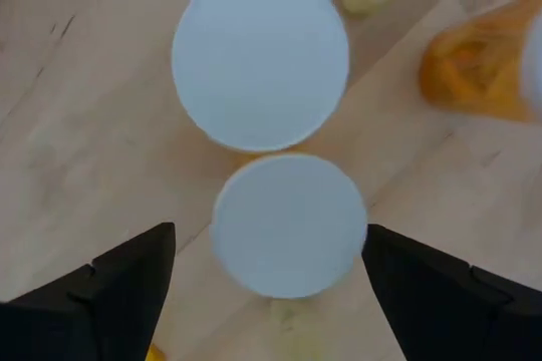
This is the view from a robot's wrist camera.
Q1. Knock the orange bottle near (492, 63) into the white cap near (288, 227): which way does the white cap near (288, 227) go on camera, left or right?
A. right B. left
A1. B

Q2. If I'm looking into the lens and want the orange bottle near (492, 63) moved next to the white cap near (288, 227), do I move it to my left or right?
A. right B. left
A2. A

